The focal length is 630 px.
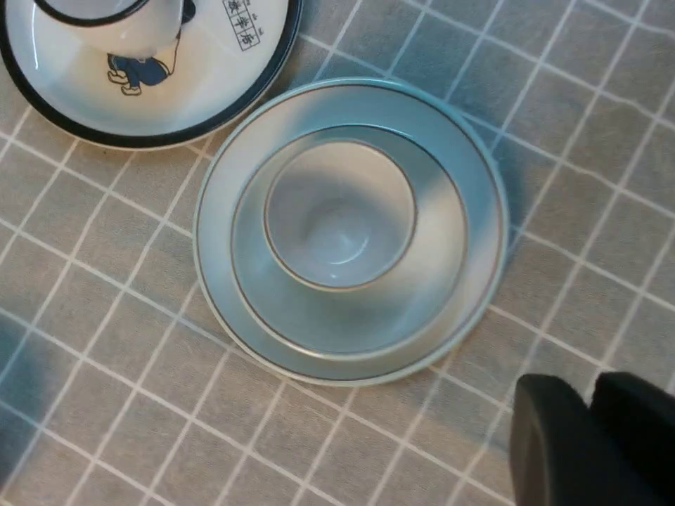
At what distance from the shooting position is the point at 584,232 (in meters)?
0.380

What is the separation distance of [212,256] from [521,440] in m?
0.283

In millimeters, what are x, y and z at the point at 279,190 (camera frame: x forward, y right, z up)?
(300, -27, 29)

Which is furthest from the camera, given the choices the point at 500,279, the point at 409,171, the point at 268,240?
the point at 500,279

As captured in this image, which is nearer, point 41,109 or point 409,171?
point 409,171

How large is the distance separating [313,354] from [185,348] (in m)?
0.089

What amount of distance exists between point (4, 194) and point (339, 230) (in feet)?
0.748

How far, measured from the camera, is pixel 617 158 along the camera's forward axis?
385 mm

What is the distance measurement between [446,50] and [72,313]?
0.928 ft

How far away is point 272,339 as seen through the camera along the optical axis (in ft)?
1.194

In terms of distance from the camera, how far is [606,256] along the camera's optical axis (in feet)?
1.240

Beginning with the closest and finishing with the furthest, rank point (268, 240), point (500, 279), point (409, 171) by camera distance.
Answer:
point (268, 240), point (409, 171), point (500, 279)

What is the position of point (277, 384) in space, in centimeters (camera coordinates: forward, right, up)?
(37.5, -3.6, -7.8)

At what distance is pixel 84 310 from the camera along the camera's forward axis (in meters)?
0.390

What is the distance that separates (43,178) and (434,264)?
0.253m

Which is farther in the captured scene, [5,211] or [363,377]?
[5,211]

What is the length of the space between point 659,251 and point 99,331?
0.338m

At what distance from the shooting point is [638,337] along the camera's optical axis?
0.371 m

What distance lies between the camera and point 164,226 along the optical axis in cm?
39.4

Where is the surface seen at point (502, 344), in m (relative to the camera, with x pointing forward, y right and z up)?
(0.374, 0.097, -0.054)

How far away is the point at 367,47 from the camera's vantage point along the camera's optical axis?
1.322ft

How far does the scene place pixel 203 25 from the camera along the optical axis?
0.406 meters
